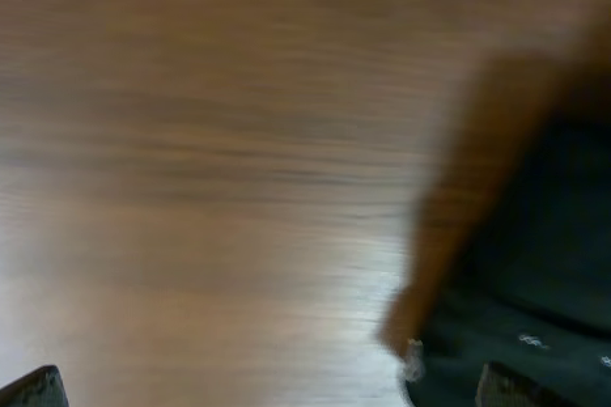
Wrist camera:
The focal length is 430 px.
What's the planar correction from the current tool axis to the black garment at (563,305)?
right 0.118 metres, down 0.029 metres
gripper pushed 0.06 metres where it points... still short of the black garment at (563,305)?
yes
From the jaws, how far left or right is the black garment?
right 0.118 metres
